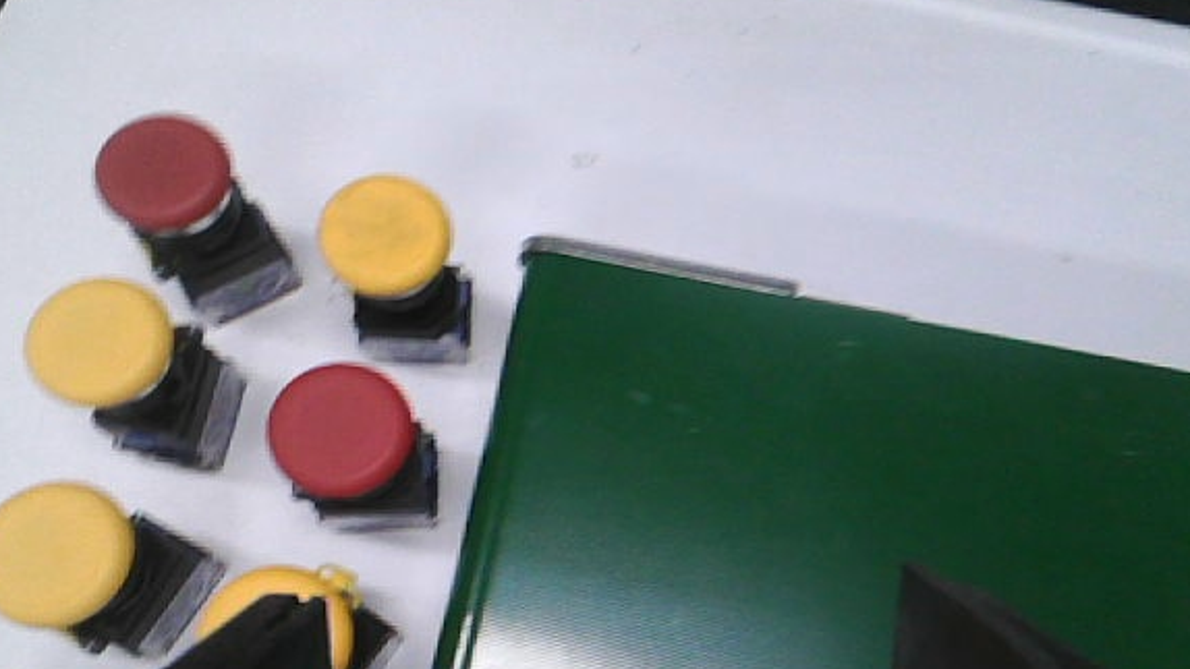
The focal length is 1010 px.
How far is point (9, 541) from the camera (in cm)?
25.4
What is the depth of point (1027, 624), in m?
0.101
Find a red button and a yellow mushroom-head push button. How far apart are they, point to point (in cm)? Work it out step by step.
Red button: at (343, 423), depth ≈ 26.9 cm
Yellow mushroom-head push button: at (106, 351), depth ≈ 27.1 cm
Gap in the image plane ≈ 6.6 cm
Depth gap = 27.1 − 26.9 = 0.2 cm
Straight-line distance = √(gap in the image plane² + depth gap²) = √(6.6² + 0.2²) = 6.6 cm
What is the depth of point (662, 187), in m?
0.377
